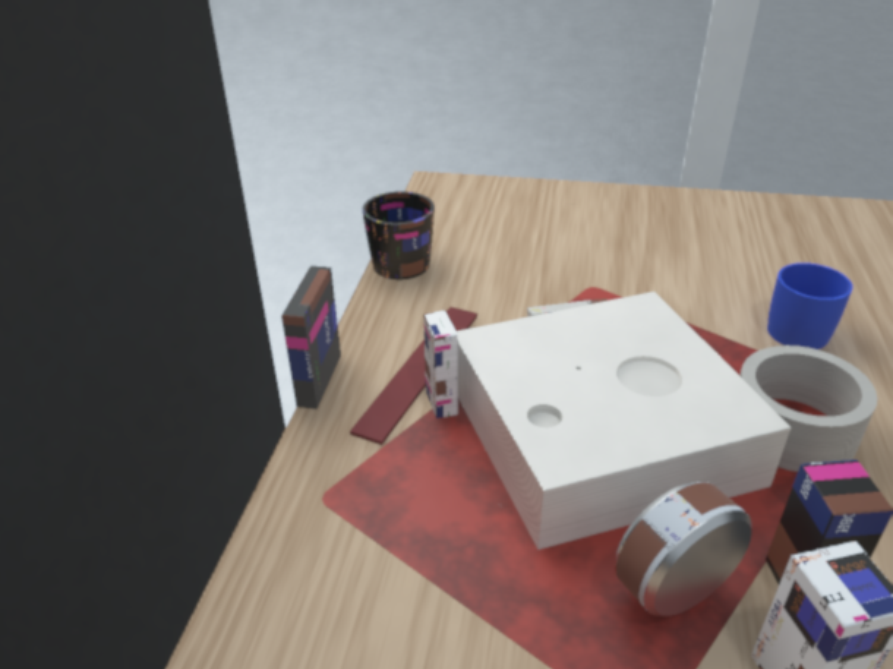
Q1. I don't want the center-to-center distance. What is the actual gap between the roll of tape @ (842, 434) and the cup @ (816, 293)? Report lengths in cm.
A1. 6.2 cm

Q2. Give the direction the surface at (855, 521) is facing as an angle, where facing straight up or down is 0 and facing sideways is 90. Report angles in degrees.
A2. 90°

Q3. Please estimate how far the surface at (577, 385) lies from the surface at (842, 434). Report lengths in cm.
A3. 19.3 cm

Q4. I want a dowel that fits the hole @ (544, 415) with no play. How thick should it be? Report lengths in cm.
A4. 2.6 cm

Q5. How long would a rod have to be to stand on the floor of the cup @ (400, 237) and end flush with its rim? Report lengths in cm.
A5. 6.7 cm

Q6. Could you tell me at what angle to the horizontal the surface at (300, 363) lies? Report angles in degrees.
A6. 90°

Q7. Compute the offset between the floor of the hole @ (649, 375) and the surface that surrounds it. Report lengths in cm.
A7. 0.5 cm

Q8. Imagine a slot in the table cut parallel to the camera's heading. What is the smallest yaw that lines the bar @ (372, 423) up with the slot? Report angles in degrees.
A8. 25°

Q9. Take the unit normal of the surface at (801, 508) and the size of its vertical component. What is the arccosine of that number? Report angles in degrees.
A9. 90°

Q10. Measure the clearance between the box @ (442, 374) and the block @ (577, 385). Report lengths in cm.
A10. 0.6 cm

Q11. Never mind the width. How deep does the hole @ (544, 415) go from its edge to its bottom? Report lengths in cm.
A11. 0.9 cm

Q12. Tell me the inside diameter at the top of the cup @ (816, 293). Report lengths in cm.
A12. 5.7 cm

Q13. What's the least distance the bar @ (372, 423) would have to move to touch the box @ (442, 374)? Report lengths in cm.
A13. 0.4 cm

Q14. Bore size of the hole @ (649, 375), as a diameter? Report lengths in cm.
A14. 4.9 cm

